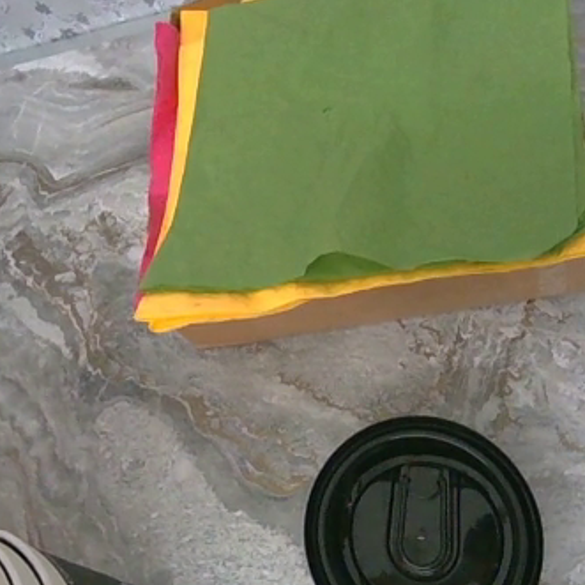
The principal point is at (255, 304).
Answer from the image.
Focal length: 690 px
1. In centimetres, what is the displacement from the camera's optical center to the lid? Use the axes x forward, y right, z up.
27.8, 6.8, -9.4
